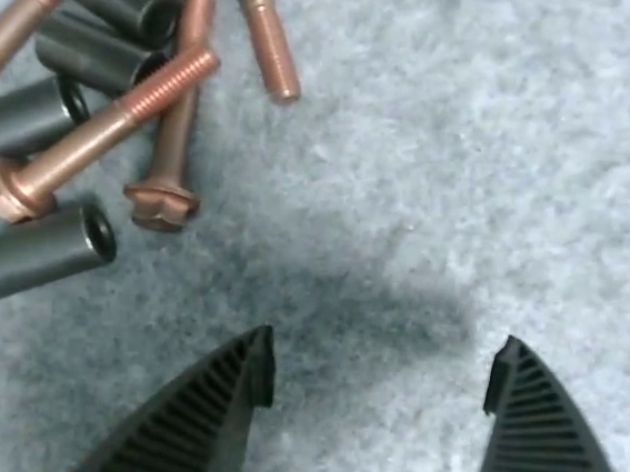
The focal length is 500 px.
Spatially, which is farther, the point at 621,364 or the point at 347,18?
the point at 347,18

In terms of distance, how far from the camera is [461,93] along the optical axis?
14.4cm

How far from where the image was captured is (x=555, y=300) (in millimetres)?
132

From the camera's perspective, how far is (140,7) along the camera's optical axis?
14.1 cm

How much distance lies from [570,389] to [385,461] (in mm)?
51

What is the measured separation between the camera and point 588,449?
0.275 ft

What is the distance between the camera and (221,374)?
10.6 centimetres

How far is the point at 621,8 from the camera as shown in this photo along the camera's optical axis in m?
0.146

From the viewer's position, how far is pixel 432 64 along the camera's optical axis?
0.481 feet

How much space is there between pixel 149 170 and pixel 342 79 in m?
0.061

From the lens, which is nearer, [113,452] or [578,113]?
[113,452]

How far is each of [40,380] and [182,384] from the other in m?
0.063

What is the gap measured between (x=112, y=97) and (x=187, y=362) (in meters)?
0.078

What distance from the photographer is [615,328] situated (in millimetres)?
130

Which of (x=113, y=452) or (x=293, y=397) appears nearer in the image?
(x=113, y=452)

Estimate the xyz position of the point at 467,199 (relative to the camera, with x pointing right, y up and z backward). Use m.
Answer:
(0.042, 0.010, -0.139)

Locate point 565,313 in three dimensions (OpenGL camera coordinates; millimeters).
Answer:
(65, -20, -131)

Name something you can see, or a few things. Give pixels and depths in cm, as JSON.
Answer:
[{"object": "bolt", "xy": [99, 127], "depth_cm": 13.4}]
